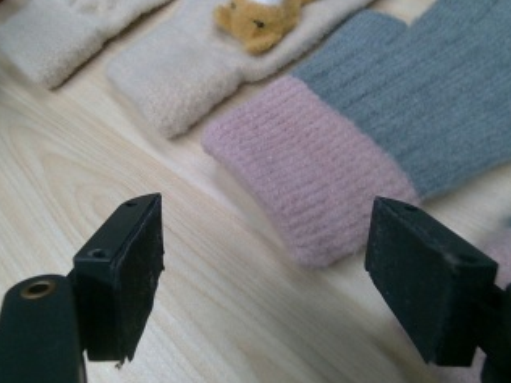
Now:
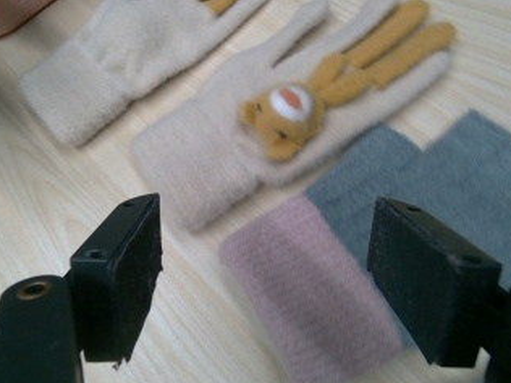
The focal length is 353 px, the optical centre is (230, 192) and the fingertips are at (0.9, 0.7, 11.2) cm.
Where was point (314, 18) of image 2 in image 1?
out of view
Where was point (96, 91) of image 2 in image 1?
[68, 29]
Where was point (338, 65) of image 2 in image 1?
out of view
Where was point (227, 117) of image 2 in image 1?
[202, 26]
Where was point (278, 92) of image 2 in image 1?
out of view
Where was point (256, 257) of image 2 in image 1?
[241, 134]
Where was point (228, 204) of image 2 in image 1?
[209, 101]
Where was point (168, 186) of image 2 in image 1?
[145, 89]
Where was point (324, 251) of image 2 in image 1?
[315, 118]
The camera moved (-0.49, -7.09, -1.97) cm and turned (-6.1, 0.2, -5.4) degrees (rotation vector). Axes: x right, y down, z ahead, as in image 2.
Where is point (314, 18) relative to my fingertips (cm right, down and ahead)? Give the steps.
In image 1: out of view, so can't triangulate
Depth ≈ 22.9 cm
Right of the camera = (x - centre x) · depth / focal length = (314 - 230) · 22.9 / 353 = 5.4 cm
Down from the camera = (y - centre y) · depth / focal length = (18 - 192) · 22.9 / 353 = -11.3 cm
From the fingertips = (right, down, depth) - fingertips = (5.4, -11.3, 22.9) - (0.9, 0.7, 11.2) = (4.5, -12.0, 11.7) cm
Between the fingers? no
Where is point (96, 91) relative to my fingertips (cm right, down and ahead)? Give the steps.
In image 1: (68, 29)
Lens distortion: small
Corrected for the turn = (68, 29) rotated by (6.1, -0.2, 5.4) degrees = (76, -35)
Disparity in y = -35 - 91 = -126 px
Pixels from centre = -35 - 192 = -227 px
Depth = (focal length · move down - pixels from centre · move ahead) / disparity = (353 · (-7.09) - (-227) · (-1.97)) / (-126) = (-2502.77 - 447.19) / (-126) = -2949.96 / (-126) = 23.4 cm
Right of the camera = (x - centre x) · depth / focal length = (96 - 230) · 23.4 / 353 = -8.9 cm
Down from the camera = (y - centre y) · depth / focal length = (91 - 192) · 23.4 / 353 = -6.7 cm
From the fingertips = (right, down, depth) - fingertips = (-8.9, -6.7, 23.4) - (0.9, 0.7, 11.2) = (-9.8, -7.4, 12.2) cm
Between the fingers? no
